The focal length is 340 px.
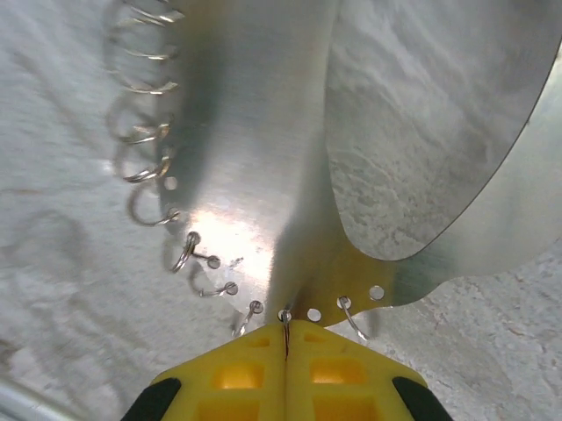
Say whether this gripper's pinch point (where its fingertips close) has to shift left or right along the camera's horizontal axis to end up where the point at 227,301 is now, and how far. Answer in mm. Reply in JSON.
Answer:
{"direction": "left", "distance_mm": 22}

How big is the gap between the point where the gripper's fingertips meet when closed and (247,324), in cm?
4.2

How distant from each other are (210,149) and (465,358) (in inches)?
4.73

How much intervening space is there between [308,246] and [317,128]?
40mm

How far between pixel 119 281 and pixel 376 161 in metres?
0.106

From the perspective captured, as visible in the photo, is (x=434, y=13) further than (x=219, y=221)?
No

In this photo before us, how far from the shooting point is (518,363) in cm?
12.5

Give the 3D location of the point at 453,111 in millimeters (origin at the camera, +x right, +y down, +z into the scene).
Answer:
(53, -30, 104)

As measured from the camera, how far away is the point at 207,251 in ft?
0.412

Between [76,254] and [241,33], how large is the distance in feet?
0.333

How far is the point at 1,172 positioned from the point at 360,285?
0.138 metres

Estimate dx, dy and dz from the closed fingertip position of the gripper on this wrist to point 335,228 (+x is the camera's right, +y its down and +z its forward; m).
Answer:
(0.017, -0.029, 0.025)

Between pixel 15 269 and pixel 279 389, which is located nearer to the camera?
pixel 279 389

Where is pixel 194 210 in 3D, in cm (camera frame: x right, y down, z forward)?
(-3.1, 0.0, 12.2)

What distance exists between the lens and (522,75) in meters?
0.100

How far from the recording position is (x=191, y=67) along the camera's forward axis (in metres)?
0.109

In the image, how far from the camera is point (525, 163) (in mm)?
106

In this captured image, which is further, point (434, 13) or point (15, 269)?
point (15, 269)

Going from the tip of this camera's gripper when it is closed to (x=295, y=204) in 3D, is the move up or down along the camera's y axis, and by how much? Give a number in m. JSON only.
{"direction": "up", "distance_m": 0.037}

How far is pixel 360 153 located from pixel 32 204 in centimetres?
12.2

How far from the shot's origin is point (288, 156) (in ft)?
0.372

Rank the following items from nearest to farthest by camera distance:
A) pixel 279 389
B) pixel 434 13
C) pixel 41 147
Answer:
pixel 279 389 → pixel 434 13 → pixel 41 147

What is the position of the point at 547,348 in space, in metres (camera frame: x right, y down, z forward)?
(0.095, 0.050, 0.122)

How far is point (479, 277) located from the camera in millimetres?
118

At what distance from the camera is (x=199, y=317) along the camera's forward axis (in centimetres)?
13.3

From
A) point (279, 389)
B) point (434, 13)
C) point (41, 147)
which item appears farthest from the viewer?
point (41, 147)

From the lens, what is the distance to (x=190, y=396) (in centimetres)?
5.9
